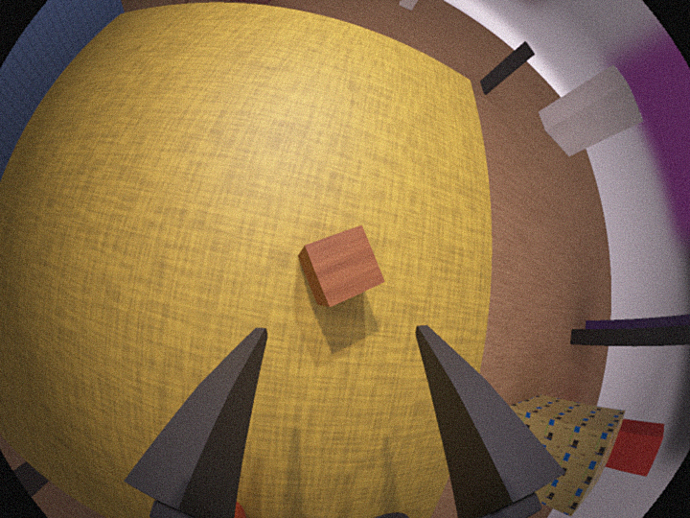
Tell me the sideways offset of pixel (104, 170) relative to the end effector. 9.8 inches to the left
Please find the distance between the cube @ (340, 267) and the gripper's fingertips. approximately 2.9 inches
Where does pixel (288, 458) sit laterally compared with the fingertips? 2.0 inches to the left
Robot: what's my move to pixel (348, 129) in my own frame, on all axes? 0.4 inches to the right, 4.1 inches up and 7.8 inches forward
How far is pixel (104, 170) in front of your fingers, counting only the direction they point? approximately 4.1 inches
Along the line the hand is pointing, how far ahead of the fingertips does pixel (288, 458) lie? approximately 0.2 inches
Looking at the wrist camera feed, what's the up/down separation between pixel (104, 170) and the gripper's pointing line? 3.7 inches up
